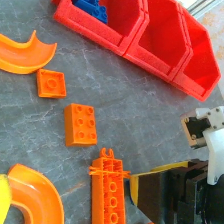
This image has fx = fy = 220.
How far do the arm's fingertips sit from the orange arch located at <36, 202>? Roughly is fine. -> 143 mm.
